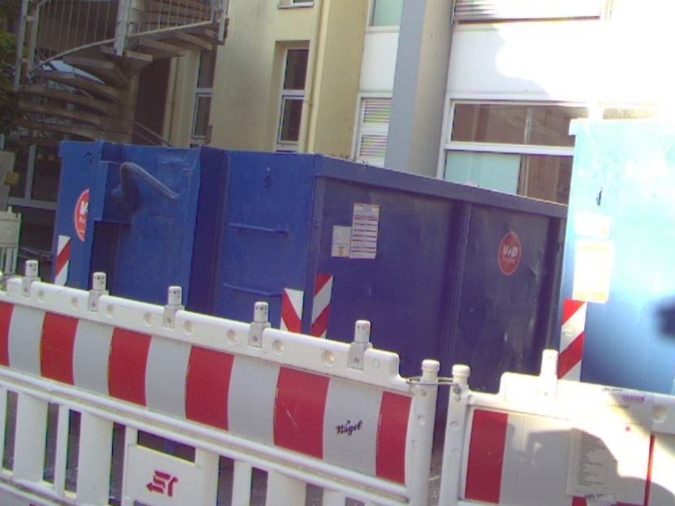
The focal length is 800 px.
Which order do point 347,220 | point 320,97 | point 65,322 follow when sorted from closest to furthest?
point 347,220 < point 65,322 < point 320,97

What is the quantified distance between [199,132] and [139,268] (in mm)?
9390

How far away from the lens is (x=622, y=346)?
370 cm

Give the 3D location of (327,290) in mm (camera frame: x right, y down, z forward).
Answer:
(-47, 186, 4188)

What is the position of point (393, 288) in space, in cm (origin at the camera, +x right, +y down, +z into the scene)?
(33, 20, 459)

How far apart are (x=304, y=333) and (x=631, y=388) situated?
1632 mm

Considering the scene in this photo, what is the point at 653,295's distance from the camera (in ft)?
11.8

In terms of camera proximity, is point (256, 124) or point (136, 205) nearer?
point (136, 205)

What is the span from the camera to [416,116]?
11.2 m

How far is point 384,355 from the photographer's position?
4.59 metres

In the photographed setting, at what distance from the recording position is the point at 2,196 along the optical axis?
1266 cm

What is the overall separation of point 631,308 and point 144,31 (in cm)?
885

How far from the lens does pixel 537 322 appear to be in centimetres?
583

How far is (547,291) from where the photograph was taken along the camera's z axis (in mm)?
5879

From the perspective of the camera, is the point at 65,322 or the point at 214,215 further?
the point at 65,322

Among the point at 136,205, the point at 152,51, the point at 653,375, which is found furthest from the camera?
the point at 152,51

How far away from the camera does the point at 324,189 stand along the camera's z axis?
9981 millimetres

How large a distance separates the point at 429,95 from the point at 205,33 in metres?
3.14

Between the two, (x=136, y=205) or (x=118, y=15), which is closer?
(x=136, y=205)

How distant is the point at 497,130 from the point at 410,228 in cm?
905

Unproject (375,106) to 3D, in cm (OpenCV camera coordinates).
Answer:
(62, -221, 1258)

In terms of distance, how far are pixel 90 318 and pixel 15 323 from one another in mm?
4493

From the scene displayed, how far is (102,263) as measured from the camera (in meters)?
5.14
